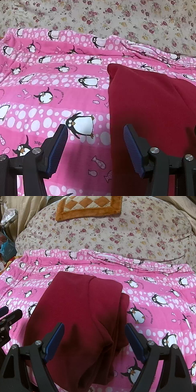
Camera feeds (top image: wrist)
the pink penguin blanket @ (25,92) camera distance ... 10.9 in
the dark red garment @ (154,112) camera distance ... 6.9 in
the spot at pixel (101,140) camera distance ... 7.7 in
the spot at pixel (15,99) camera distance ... 10.0 in
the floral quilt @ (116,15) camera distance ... 16.8 in
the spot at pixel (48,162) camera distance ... 2.6 in
